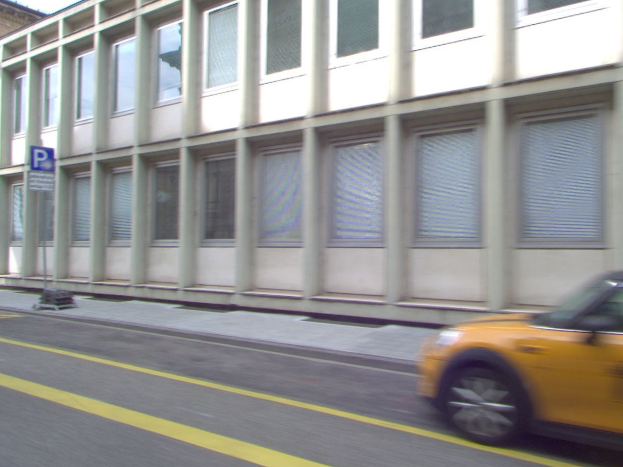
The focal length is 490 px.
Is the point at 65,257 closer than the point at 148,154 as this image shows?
No

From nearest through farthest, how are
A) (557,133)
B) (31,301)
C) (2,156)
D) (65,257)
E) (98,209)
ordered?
1. (557,133)
2. (31,301)
3. (98,209)
4. (65,257)
5. (2,156)

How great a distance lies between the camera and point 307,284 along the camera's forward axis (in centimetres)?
1022

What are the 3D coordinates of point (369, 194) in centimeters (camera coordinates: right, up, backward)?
(120, 75, -986)

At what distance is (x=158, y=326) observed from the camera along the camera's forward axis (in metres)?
9.46

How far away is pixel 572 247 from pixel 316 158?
526cm

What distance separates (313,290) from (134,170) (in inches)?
262

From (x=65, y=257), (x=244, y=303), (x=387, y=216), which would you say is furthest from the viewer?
(x=65, y=257)

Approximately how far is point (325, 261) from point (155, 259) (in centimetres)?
558

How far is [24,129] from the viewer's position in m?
18.6

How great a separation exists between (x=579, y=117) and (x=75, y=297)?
43.9 ft

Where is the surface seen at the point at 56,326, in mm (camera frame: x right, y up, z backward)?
(-4911, -1726, -9740)

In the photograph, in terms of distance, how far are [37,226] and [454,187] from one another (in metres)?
14.6

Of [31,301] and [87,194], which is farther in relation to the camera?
[87,194]

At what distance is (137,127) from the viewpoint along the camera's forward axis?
45.0 ft

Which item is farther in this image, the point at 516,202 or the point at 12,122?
the point at 12,122

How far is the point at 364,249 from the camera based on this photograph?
9816 mm

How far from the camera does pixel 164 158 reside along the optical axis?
13551mm

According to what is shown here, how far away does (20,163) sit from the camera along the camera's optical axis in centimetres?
1807

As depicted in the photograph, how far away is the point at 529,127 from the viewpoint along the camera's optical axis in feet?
26.6

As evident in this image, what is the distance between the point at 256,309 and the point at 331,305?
222 cm

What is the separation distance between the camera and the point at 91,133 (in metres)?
15.6

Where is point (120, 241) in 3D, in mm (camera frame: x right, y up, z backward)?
(-5518, -242, -14549)
